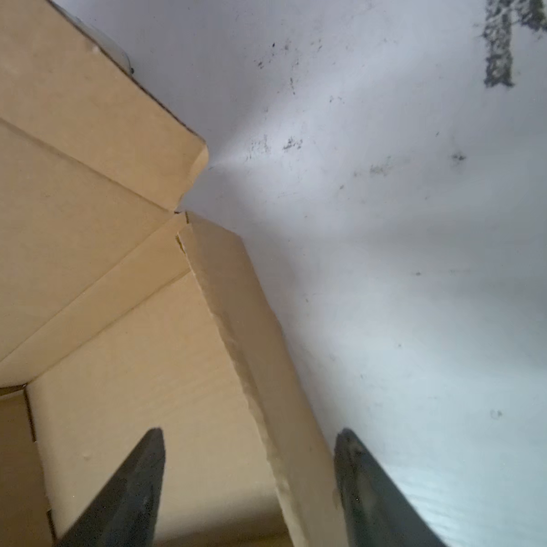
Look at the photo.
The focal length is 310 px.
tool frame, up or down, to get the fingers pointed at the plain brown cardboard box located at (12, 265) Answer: Up
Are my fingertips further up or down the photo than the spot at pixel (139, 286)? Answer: Down
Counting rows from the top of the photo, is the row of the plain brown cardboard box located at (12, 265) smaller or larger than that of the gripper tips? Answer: Smaller
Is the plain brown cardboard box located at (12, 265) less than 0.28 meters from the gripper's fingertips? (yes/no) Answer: Yes
